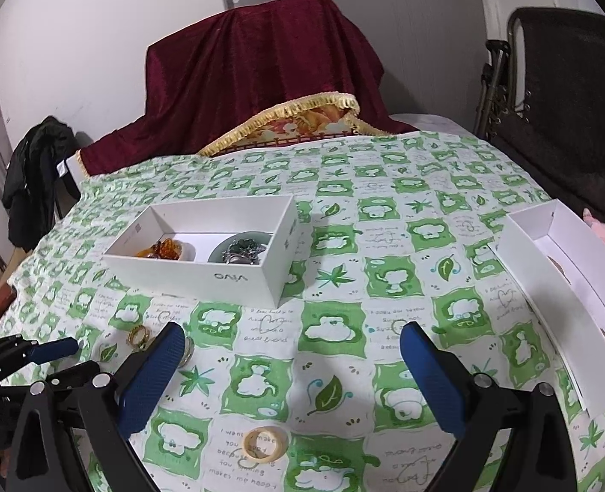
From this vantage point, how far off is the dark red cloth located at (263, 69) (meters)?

0.396 m or so.

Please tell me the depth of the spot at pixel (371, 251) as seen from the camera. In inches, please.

Around 8.9 in.

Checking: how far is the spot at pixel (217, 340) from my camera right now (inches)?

The depth is 7.0 in.

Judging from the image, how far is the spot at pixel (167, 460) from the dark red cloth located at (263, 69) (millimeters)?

540 mm or so.

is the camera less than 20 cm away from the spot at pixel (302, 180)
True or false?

False.

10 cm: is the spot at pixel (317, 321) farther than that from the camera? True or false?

True.

